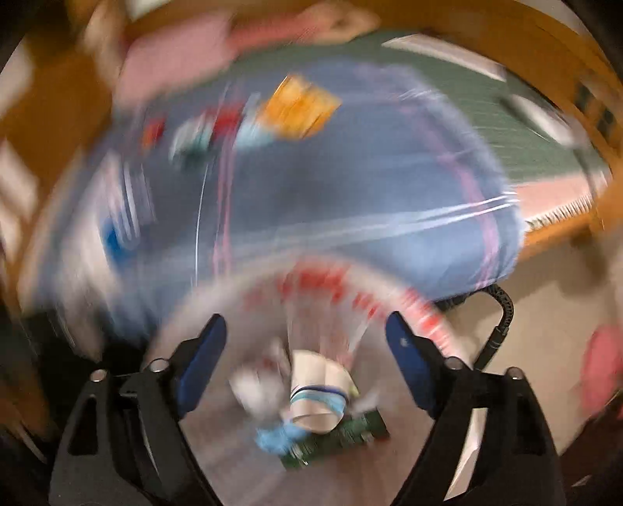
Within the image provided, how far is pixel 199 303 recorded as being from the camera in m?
0.20

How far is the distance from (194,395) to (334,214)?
0.783ft

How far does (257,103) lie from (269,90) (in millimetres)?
116

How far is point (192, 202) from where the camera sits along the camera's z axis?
0.32 m

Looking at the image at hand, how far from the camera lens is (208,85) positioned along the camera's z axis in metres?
0.59

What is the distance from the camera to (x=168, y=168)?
0.37 meters

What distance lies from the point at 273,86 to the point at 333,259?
51.9cm

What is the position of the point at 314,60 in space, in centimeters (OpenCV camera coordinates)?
(2.0, -61.1, 58.3)

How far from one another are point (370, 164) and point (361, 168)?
0.58 inches

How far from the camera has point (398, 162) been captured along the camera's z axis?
305 mm

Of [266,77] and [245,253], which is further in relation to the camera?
[266,77]

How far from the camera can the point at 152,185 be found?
357 millimetres

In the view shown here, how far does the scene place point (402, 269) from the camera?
0.25 meters

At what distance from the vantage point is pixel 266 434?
0.24 meters

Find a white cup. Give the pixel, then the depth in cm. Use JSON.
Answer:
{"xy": [315, 389], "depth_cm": 23.8}

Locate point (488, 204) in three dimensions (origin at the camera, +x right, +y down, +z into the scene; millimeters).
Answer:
(250, -67, 260)

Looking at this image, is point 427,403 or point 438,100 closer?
point 427,403

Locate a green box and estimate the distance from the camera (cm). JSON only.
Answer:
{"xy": [338, 440], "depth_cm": 23.4}

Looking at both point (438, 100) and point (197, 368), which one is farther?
point (438, 100)
